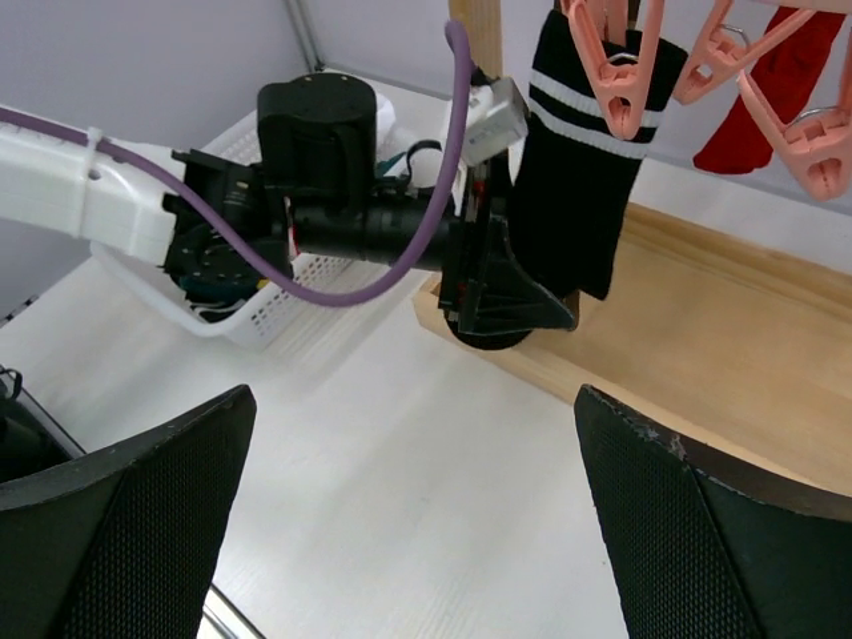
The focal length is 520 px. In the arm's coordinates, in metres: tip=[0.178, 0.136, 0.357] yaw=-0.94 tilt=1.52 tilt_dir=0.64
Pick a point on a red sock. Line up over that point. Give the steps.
Red sock: pixel (803, 56)
Going straight down, the gripper lands at: (477, 600)
Gap right in the image ~ 0.271 m
Gap up in the image ~ 0.310 m
Image right, in the arm's axes = (cos(yaw), sin(yaw)) = (cos(-0.94), sin(-0.94)) = (0.590, -0.808)
Image up, in the arm's axes = (-sin(yaw), cos(yaw)) = (0.808, 0.590)
Move = gap right * image right + gap up * image up = 0.271 * (0.590, -0.808) + 0.310 * (0.808, 0.590) = (0.410, -0.036) m
Goal = tip + move = (0.178, 0.136) + (0.410, -0.036) = (0.588, 0.100) m
Length of the move = sqrt(0.410**2 + (-0.036)**2) = 0.412 m
Lined up already (within 0.02 m)? 0.412 >= 0.02, so no
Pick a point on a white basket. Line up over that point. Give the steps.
White basket: pixel (264, 316)
Going straight down, the gripper lands at: (477, 600)
Gap right in the image ~ -0.207 m
Gap up in the image ~ 0.265 m
Image right, in the arm's axes = (cos(yaw), sin(yaw)) = (cos(-0.94), sin(-0.94)) = (0.590, -0.808)
Image up, in the arm's axes = (-sin(yaw), cos(yaw)) = (0.808, 0.590)
Move = gap right * image right + gap up * image up = -0.207 * (0.590, -0.808) + 0.265 * (0.808, 0.590) = (0.092, 0.324) m
Goal = tip + move = (0.178, 0.136) + (0.092, 0.324) = (0.270, 0.460) m
Length of the move = sqrt(0.092**2 + 0.324**2) = 0.337 m
Lined up already (within 0.02 m)? 0.337 >= 0.02, so no
